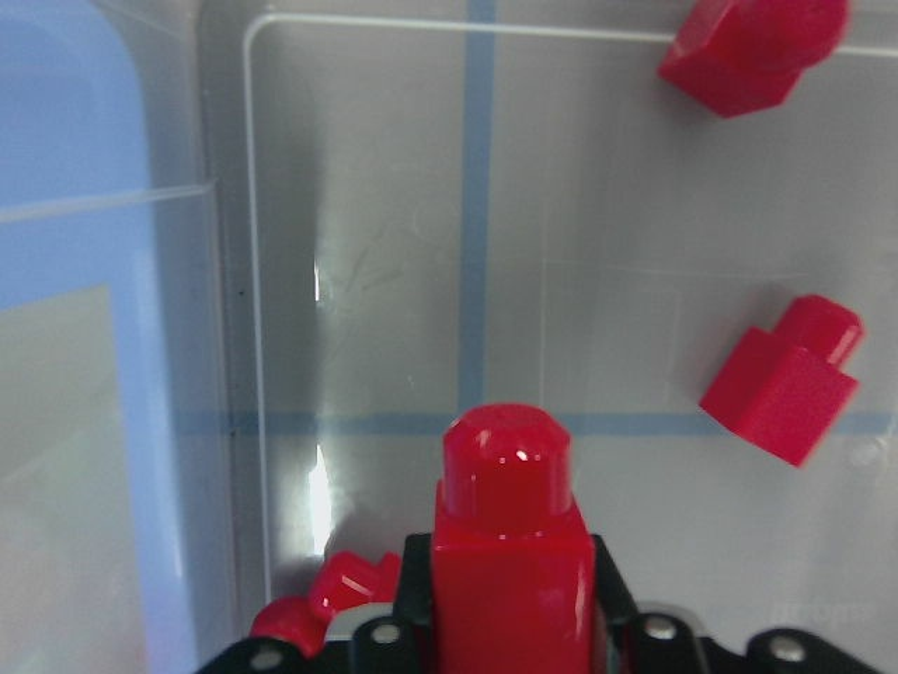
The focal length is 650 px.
The z-distance from the camera to the red block at pixel <780, 392> is 22.2 centimetres.
Lengthwise, the red block at pixel <780, 392> comes in at around 5.7 centimetres.
